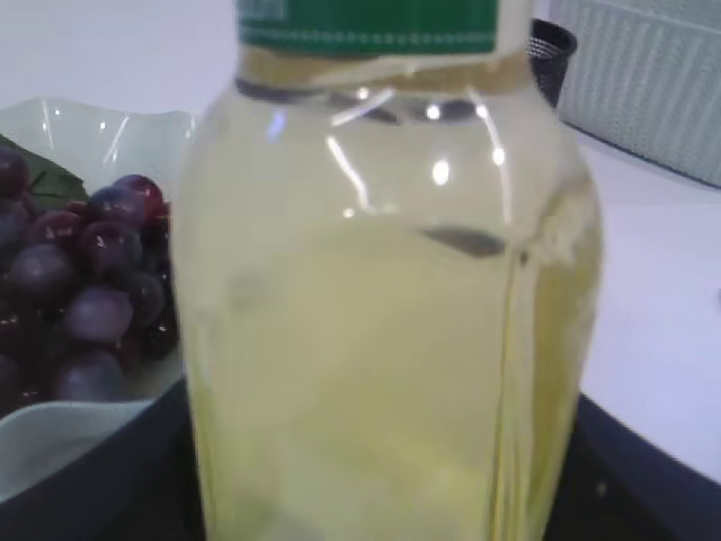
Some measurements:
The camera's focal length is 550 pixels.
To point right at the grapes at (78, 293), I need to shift 8.7 cm left and 0.1 cm up.
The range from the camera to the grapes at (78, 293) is 16.7 cm.
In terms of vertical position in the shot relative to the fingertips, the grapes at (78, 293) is further up.
